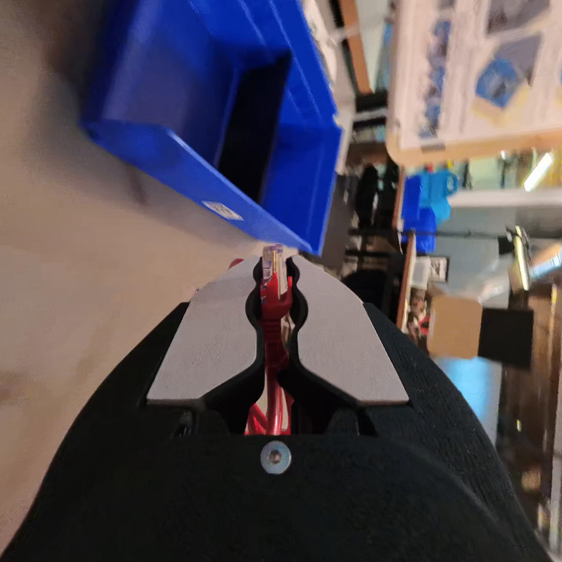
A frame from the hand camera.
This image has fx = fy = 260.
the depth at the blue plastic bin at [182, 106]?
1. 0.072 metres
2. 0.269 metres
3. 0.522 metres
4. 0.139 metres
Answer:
2. 0.269 metres
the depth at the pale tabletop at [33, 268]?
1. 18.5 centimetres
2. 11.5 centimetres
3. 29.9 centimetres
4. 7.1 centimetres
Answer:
1. 18.5 centimetres
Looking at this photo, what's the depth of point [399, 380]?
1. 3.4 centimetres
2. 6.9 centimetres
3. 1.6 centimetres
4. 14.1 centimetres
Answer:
2. 6.9 centimetres
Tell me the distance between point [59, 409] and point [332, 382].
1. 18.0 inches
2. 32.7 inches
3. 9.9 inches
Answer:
3. 9.9 inches
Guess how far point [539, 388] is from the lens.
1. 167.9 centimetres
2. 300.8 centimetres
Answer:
2. 300.8 centimetres
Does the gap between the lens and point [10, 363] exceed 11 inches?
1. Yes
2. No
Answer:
2. No
